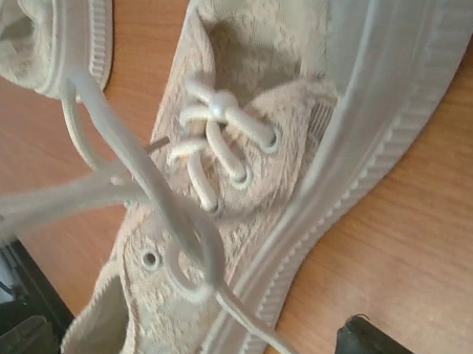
1. What's the fingertip-to-target distance if the target is the shoe at <25, 44>? Use a full sentence.
The shoe at <25, 44> sits 11 inches from the gripper's fingertips.
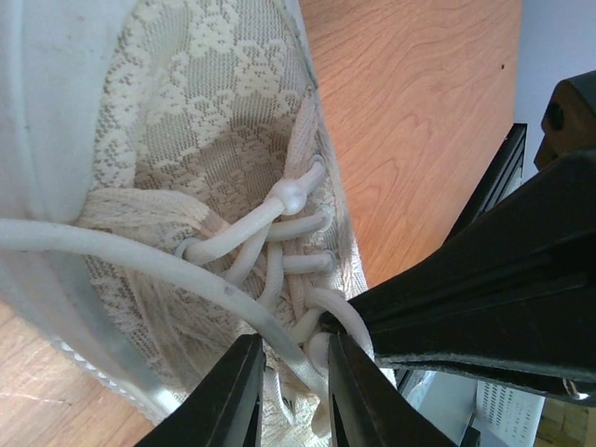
2. What's the fingertip-to-target distance if the target is the shoe? Use a full sentence.
The shoe sits 2 inches from the gripper's fingertips.
